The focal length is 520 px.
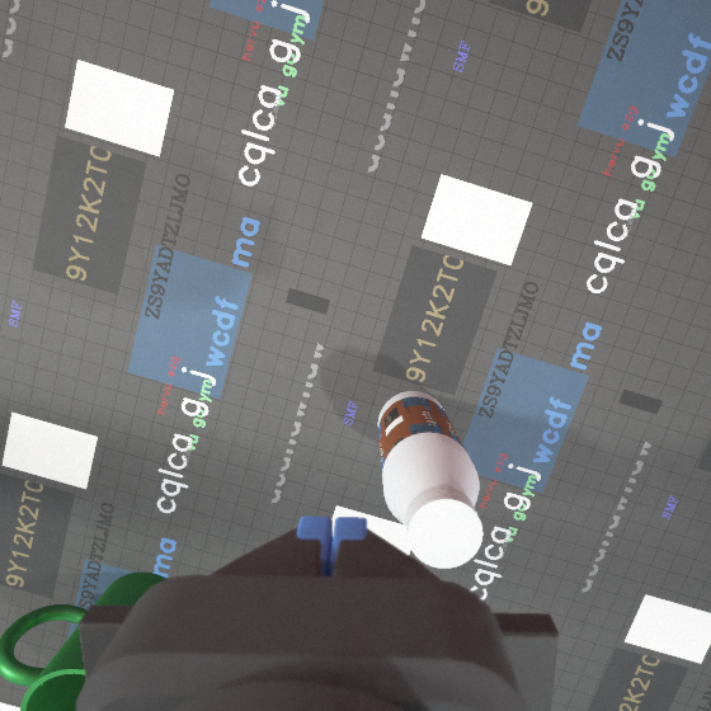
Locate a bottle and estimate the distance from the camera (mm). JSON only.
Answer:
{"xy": [429, 480], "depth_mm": 224}

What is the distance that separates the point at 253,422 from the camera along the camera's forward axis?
0.348 meters

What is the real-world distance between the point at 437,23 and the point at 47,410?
1.142ft

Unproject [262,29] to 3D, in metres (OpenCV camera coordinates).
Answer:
(-0.055, -0.192, 0.304)

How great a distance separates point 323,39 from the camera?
30.5 cm

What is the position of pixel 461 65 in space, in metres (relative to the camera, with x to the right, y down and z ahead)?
(0.063, -0.172, 0.306)

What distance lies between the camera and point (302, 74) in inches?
12.14

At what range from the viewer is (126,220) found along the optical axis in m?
0.325

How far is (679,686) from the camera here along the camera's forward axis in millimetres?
379

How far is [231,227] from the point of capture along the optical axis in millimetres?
325

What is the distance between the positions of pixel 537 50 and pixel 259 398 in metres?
0.273

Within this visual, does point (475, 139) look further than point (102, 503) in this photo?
No

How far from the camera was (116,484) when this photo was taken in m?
0.357

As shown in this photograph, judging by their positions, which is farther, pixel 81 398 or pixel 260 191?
pixel 81 398

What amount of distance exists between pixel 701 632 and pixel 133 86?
529 millimetres

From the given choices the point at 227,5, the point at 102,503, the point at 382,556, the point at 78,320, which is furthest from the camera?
the point at 102,503

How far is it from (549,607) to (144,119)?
423 millimetres

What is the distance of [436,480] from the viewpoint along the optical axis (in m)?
0.223
